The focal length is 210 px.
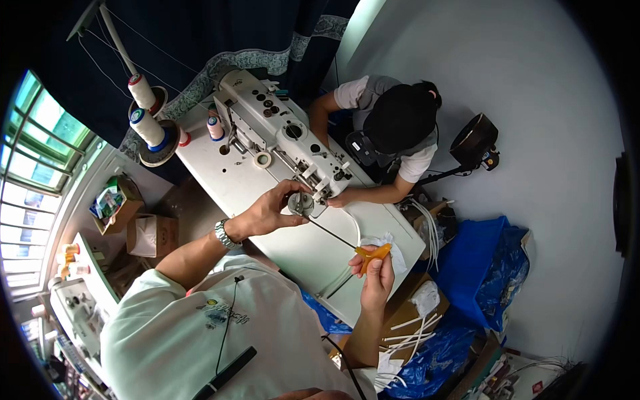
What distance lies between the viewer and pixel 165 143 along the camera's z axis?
1.167ft

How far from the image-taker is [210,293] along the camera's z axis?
29.9 centimetres

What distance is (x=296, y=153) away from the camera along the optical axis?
23.60 inches

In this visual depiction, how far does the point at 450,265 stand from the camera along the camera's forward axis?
1269mm

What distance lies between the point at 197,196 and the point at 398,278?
1.43 metres

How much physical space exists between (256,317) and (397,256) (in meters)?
0.70

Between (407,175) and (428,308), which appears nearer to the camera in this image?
(407,175)

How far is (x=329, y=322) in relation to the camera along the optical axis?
1.10 meters

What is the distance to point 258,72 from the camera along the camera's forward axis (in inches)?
31.03

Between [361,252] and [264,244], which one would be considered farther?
[264,244]

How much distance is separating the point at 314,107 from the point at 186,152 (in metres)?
0.56

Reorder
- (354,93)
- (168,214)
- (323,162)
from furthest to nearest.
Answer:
(168,214) → (354,93) → (323,162)

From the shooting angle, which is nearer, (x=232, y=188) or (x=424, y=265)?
(x=232, y=188)

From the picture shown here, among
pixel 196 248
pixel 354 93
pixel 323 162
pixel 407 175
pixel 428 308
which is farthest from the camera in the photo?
pixel 428 308

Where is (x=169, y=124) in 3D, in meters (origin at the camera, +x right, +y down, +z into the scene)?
(-0.348, -0.178, 0.361)

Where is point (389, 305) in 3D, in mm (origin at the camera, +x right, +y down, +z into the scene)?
(464, 687, 1174)

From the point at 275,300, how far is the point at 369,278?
201mm

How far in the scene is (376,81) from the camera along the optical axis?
2.092 feet

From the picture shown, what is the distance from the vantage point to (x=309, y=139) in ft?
1.92

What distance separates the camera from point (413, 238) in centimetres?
88.5

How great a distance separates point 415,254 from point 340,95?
765 mm

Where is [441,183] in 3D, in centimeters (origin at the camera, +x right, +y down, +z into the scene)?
(93.3, -13.1, 137.9)

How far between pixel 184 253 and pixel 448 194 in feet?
5.41
